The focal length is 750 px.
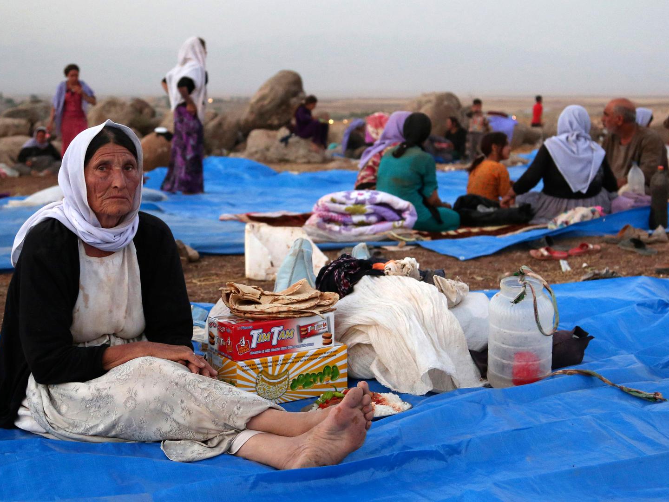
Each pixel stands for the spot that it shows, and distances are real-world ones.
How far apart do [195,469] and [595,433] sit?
4.22 ft

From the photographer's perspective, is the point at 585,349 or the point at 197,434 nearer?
the point at 197,434

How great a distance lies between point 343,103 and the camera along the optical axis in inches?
2274

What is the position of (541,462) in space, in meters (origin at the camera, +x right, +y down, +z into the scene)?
(0.64, 0.65, 2.32)

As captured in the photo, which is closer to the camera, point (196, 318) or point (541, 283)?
point (541, 283)

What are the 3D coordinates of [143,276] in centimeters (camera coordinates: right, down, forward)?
(-68, 9, 266)

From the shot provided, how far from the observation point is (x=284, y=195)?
969 cm

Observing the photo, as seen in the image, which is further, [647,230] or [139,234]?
[647,230]

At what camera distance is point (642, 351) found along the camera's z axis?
3.34 metres

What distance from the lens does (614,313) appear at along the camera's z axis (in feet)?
12.2

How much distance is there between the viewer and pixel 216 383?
2402mm

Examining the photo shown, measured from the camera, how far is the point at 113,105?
17505 millimetres

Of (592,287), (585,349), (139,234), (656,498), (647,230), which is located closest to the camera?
(656,498)

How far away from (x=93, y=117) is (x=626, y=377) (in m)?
16.4

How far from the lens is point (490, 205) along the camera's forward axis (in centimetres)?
689

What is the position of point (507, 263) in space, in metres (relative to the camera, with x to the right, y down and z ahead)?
(1.28, 0.09, 5.56)

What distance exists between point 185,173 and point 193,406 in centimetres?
771

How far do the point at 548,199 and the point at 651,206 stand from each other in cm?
84

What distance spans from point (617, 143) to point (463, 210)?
191 cm

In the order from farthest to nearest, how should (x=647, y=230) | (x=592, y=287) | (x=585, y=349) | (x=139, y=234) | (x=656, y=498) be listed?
(x=647, y=230), (x=592, y=287), (x=585, y=349), (x=139, y=234), (x=656, y=498)

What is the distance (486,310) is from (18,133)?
47.5 feet

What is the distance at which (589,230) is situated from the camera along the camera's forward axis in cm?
625

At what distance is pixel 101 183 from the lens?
2.48m
